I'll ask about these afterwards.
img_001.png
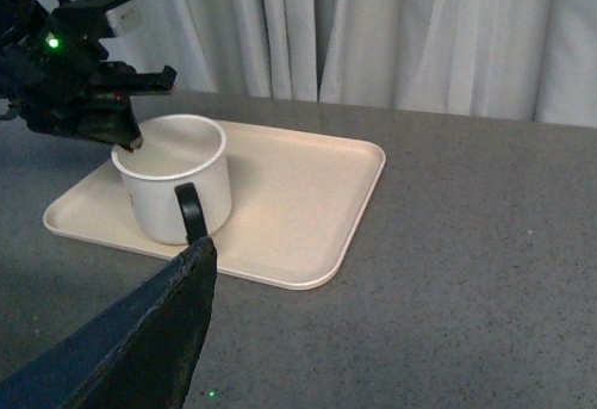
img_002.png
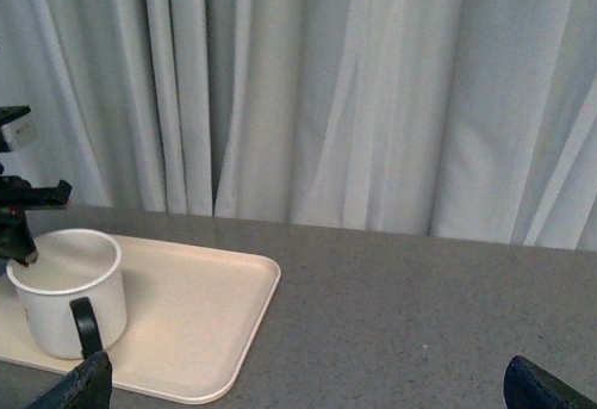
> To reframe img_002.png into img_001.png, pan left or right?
left
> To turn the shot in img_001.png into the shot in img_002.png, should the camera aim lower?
no
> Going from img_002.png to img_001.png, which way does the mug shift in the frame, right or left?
right
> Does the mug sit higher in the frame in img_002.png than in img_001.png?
no
